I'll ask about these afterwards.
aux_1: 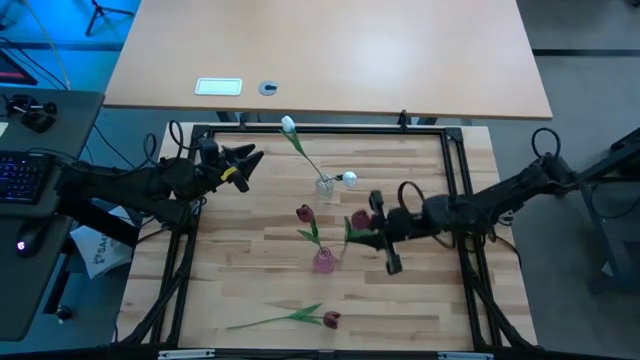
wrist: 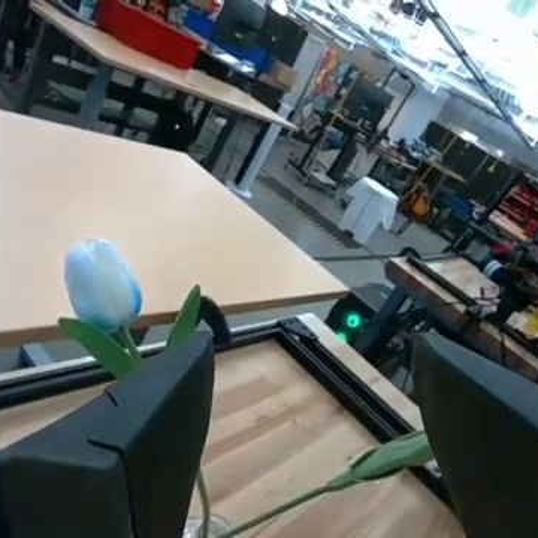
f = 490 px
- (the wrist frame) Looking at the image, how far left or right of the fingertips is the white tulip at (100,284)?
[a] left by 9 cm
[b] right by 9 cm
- a
